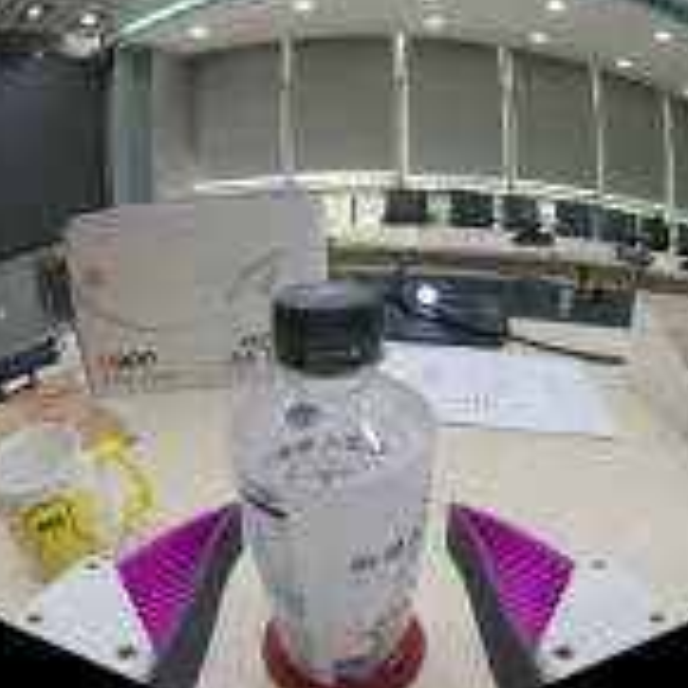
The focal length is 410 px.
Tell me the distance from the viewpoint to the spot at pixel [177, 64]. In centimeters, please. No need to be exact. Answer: It's roughly 393 centimeters from the lens.
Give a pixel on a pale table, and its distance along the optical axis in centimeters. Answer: [623, 538], 23 centimeters
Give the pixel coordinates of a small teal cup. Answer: The camera can't see the small teal cup from here.
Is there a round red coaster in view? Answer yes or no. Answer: yes
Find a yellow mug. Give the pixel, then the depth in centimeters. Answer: [64, 486], 20 centimeters
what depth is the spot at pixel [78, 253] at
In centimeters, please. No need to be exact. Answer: About 39 centimeters.
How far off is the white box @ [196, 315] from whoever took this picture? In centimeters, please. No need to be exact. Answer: Depth: 45 centimeters.
